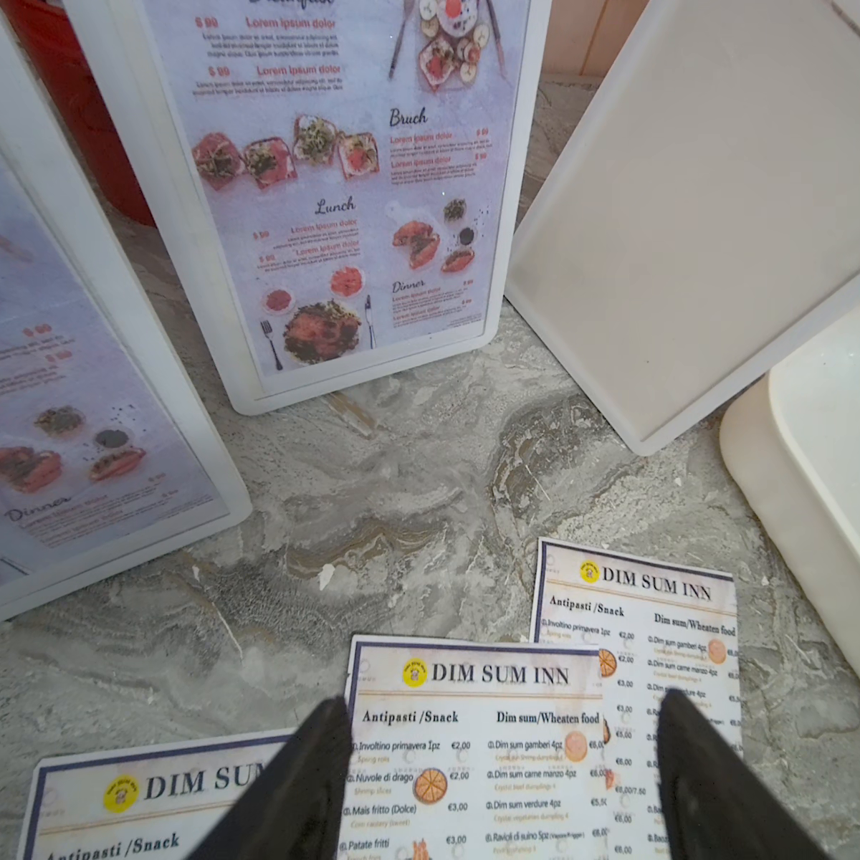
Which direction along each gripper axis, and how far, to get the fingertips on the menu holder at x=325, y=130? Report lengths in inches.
2.7 in to the left; 4.1 in up; 6.2 in forward
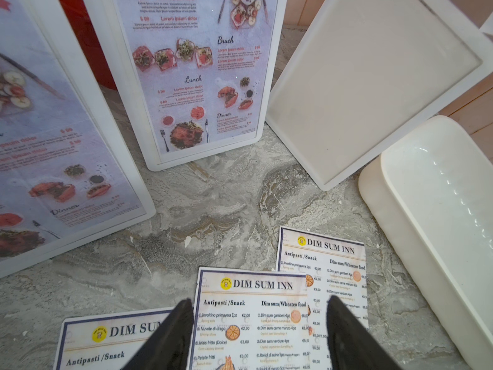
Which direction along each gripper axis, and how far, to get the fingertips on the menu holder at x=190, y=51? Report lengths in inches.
2.5 in to the left; 4.1 in up; 6.3 in forward
